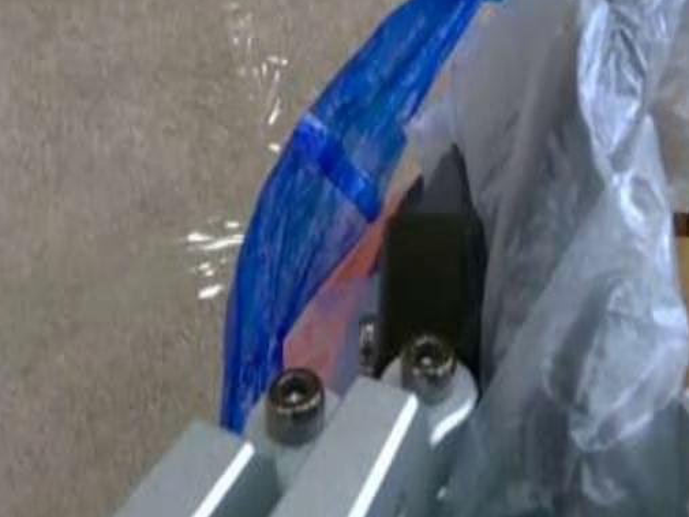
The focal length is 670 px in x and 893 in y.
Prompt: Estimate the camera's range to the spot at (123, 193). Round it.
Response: The spot at (123, 193) sits about 43 centimeters away.

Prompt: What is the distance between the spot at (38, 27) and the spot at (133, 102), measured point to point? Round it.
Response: It comes to 7 centimeters.

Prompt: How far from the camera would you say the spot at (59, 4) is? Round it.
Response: Close to 44 centimeters.

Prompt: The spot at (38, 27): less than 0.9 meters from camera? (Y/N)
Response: Y

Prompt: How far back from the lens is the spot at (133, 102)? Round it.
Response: Close to 45 centimeters.

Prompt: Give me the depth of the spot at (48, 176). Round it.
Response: About 42 centimeters.

